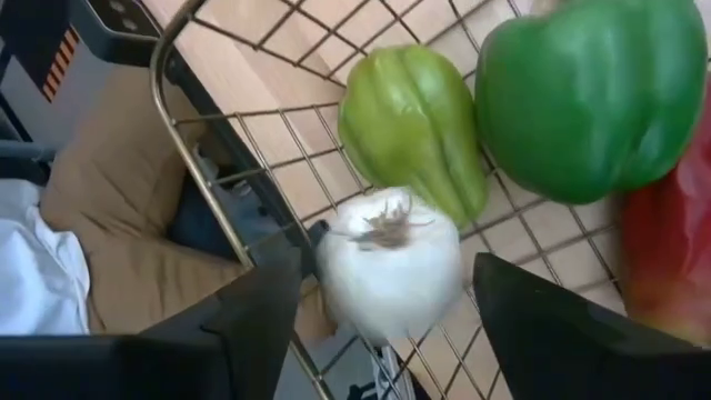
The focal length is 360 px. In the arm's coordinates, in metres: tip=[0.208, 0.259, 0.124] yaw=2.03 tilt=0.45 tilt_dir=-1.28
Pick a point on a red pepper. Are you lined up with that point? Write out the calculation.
Red pepper: pixel (664, 281)
Going straight down, the gripper lands at: (452, 195)
Error right in the image ~ 0.097 m
Error up in the image ~ -0.032 m
Image right, in the arm's axes = (cos(yaw), sin(yaw)) = (cos(2.03), sin(2.03)) = (-0.443, 0.896)
Image up, in the arm's axes = (-sin(yaw), cos(yaw)) = (-0.896, -0.443)
Move = error right * image right + error up * image up = 0.097 * (-0.443, 0.896) + (-0.032) * (-0.896, -0.443) = (-0.014, 0.101) m
Target = tip + move = (0.208, 0.259) + (-0.014, 0.101) = (0.194, 0.360) m
Length of the move = sqrt((-0.014)**2 + 0.101**2) = 0.102 m
Lined up (within 0.02 m)? 0.102 >= 0.02, so no
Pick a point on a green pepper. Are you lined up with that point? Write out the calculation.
Green pepper: pixel (591, 70)
Going straight down, the gripper lands at: (452, 195)
Error right in the image ~ 0.049 m
Error up in the image ~ 0.057 m
Image right, in the arm's axes = (cos(yaw), sin(yaw)) = (cos(2.03), sin(2.03)) = (-0.443, 0.896)
Image up, in the arm's axes = (-sin(yaw), cos(yaw)) = (-0.896, -0.443)
Move = error right * image right + error up * image up = 0.049 * (-0.443, 0.896) + 0.057 * (-0.896, -0.443) = (-0.073, 0.019) m
Target = tip + move = (0.208, 0.259) + (-0.073, 0.019) = (0.135, 0.278) m
Length of the move = sqrt((-0.073)**2 + 0.019**2) = 0.075 m
Lined up (within 0.02 m)? 0.075 >= 0.02, so no
